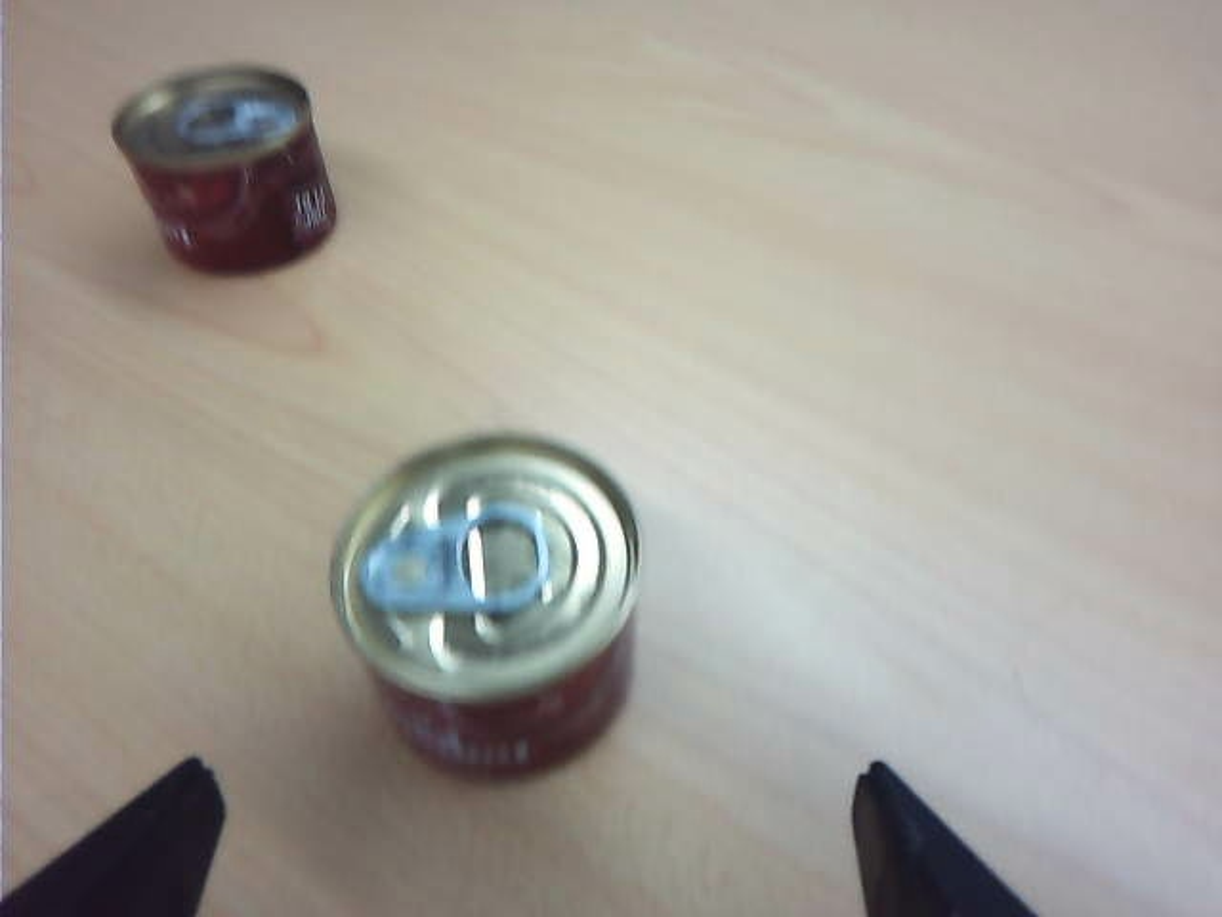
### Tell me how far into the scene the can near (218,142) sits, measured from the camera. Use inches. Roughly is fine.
10 in.

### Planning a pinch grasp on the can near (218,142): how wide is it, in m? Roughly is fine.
0.05 m.

